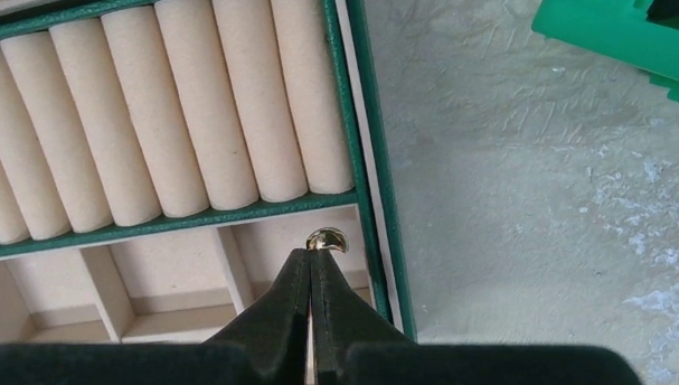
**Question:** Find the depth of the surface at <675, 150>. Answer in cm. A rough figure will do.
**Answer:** 19

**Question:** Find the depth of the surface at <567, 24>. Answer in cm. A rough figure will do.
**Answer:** 14

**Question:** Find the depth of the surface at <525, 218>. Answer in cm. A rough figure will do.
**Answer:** 20

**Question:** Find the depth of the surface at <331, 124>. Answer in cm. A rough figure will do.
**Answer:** 14

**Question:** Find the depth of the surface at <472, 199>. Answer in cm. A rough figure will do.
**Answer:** 20

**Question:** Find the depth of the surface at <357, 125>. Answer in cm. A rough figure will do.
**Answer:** 14

